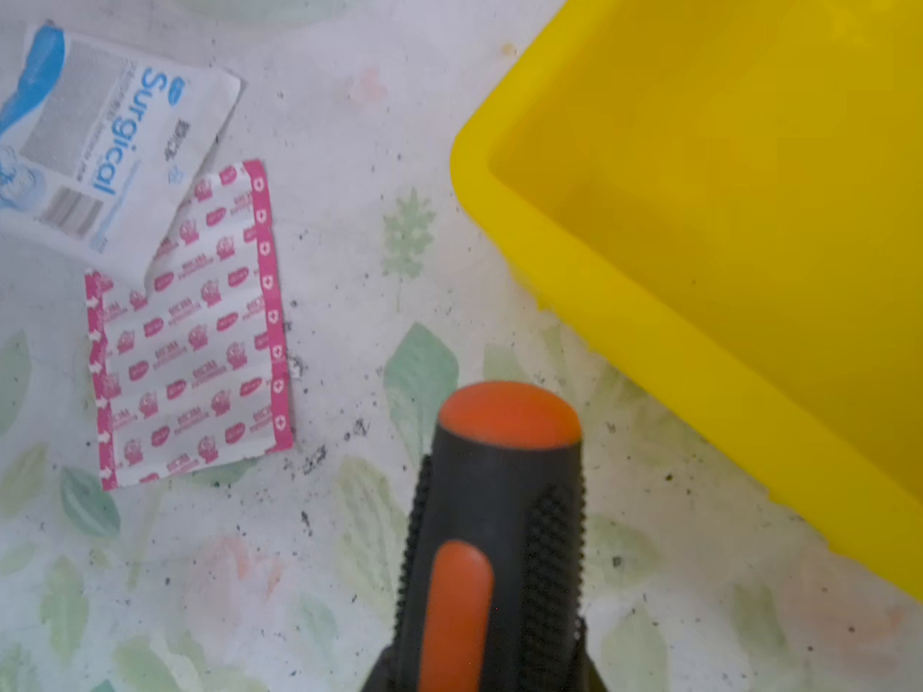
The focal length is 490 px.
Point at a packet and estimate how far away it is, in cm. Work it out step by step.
Location: (109, 123)
Edges: (53, 248), (141, 53)
Apparent size = √((141 − 53)² + (248 − 53)²) = 214 px
True size ≈ 8.7 cm
Depth = focal length × true size ÷ apparent size = 490 × 8.7 ÷ 214 = 19.9 cm
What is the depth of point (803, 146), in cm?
16.9
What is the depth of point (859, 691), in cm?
15.6
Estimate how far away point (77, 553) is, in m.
0.20
